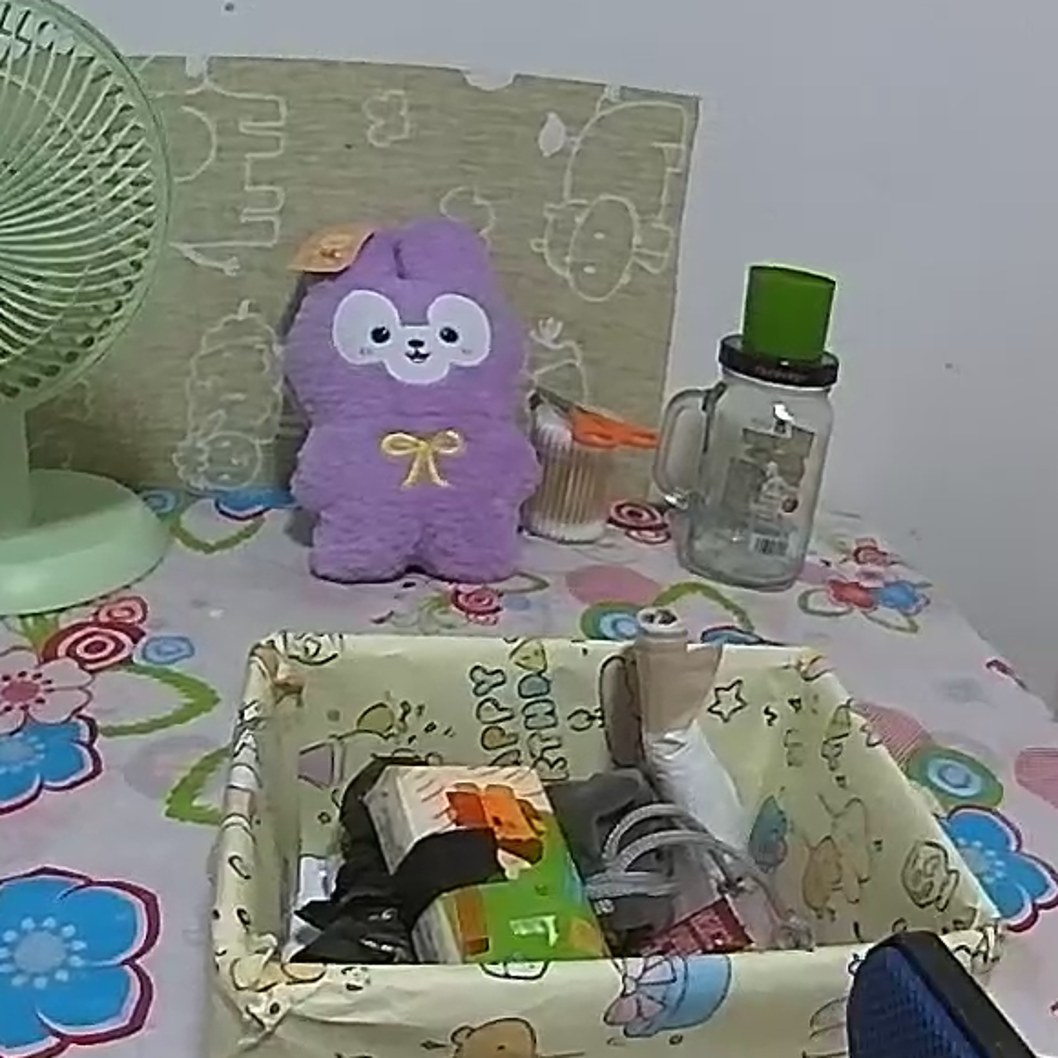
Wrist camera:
1. For an arm entering from the right edge of the camera's view, which of the green lid at (785,318) or the purple plush rabbit at (400,351) is first in line?
the green lid
2. If you traced a finger across the picture starting from its right side, would it hit the green lid at (785,318) after the purple plush rabbit at (400,351)?
no
